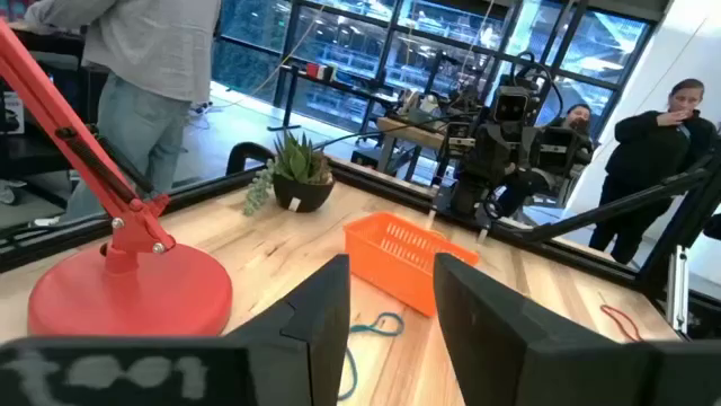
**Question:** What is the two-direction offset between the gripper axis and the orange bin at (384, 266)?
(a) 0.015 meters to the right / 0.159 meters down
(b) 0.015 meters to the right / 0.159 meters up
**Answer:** a

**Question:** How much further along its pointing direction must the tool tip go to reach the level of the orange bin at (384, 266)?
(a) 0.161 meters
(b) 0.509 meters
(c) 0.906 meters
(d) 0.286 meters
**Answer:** d

